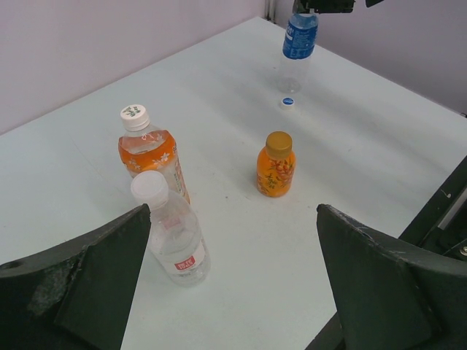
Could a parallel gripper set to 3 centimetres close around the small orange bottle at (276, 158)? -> no
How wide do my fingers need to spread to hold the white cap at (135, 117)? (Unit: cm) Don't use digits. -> three centimetres
